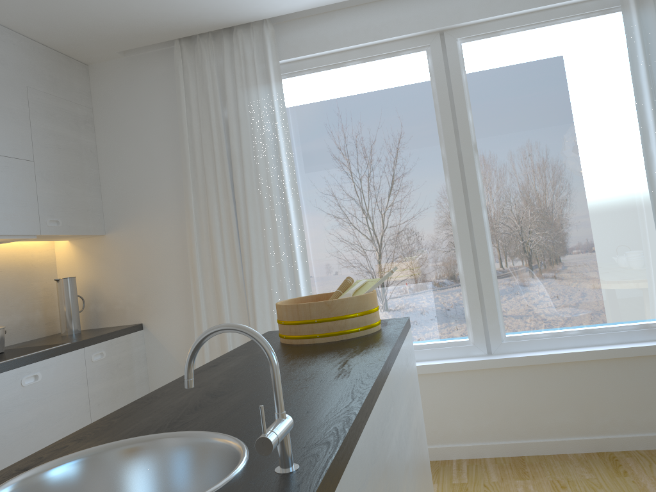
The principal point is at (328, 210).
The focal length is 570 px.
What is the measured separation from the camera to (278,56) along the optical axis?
350cm

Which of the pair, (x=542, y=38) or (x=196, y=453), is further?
(x=542, y=38)

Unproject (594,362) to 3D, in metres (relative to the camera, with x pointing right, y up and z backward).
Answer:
(1.44, -0.82, -3.06)

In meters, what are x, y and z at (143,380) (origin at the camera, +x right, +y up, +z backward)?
(-1.16, -1.07, -3.57)

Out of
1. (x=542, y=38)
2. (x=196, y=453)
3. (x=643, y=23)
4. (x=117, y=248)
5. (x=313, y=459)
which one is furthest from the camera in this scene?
(x=117, y=248)

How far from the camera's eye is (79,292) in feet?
12.3

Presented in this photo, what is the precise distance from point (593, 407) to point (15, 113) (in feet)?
11.5

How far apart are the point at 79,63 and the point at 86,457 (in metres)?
3.29

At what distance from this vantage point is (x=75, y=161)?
139 inches

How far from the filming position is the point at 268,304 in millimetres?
3368

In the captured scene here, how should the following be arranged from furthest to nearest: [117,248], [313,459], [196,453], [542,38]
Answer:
[117,248], [542,38], [196,453], [313,459]

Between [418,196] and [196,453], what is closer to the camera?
[196,453]

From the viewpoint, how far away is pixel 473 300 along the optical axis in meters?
3.27

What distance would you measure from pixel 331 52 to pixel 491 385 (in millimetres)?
2172

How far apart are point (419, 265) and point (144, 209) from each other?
180 centimetres

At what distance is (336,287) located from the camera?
348 cm

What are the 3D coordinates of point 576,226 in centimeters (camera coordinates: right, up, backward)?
(140, -9, -320)

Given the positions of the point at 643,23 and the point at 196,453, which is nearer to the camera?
the point at 196,453

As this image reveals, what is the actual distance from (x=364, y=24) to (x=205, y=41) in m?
1.01

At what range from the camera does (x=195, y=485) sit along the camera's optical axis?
1.01 m

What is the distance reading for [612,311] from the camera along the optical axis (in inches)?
124

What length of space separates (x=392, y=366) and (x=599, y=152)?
7.34 ft

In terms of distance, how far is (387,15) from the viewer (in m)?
3.39
